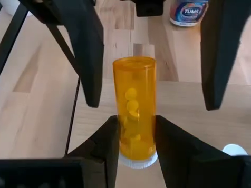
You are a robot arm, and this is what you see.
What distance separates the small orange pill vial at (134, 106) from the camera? 3.6 inches
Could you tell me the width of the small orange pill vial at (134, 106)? 0.8 inches
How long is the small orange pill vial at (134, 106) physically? 2.6 inches
